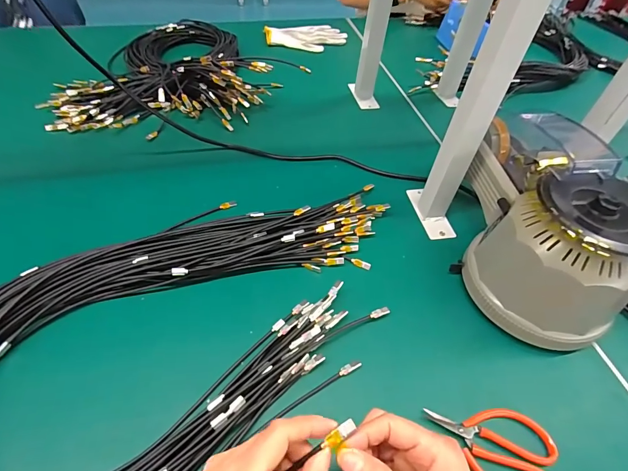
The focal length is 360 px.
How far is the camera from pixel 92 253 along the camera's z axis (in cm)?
40.7

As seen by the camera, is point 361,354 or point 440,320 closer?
point 361,354

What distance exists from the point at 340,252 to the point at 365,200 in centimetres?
11.4

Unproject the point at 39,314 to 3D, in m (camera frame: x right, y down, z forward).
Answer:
(-0.287, 0.083, 0.375)

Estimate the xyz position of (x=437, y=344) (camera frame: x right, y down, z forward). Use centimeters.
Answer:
(13.9, 12.2, 40.4)

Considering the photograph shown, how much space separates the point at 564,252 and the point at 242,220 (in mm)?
356

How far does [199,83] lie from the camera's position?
67.2 cm

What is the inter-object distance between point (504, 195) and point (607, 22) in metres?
1.260

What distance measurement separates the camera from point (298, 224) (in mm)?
460

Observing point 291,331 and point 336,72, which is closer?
point 291,331

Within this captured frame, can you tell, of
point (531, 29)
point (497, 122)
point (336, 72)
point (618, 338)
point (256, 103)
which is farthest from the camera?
point (336, 72)

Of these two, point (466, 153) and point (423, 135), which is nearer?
point (466, 153)

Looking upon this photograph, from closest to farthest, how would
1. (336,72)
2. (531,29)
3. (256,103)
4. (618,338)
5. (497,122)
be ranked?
(531,29) < (618,338) < (497,122) < (256,103) < (336,72)

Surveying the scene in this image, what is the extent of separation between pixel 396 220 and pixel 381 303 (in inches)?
5.49

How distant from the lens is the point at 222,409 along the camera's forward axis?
1.052 ft

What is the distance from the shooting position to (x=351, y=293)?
42.4 cm

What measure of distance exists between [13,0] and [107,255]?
131.4cm

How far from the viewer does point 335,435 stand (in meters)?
0.231

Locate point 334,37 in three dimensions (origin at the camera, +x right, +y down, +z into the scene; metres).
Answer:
(0.051, -0.502, 0.910)

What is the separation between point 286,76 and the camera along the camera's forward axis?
78.4cm

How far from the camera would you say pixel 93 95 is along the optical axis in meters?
0.680

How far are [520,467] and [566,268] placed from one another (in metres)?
0.182

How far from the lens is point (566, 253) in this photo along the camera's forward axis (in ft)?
1.089
